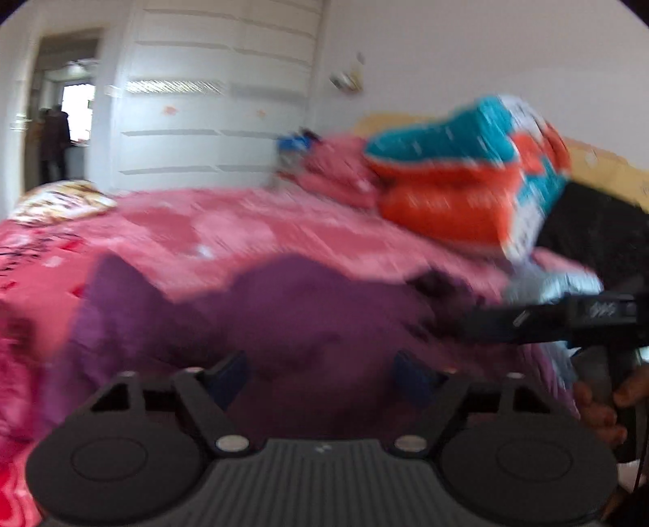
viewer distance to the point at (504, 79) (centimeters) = 104
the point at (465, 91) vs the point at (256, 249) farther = point at (465, 91)
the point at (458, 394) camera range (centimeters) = 8
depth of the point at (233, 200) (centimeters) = 113
